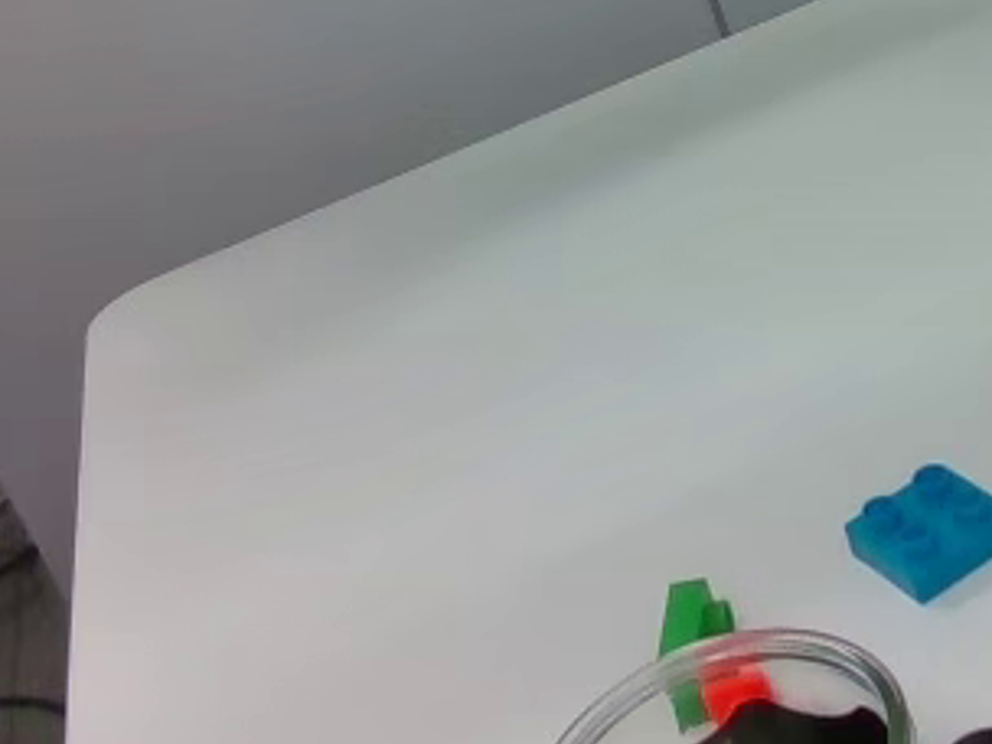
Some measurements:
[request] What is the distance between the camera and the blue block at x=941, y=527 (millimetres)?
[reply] 495 millimetres
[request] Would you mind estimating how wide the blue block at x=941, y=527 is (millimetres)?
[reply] 34 millimetres
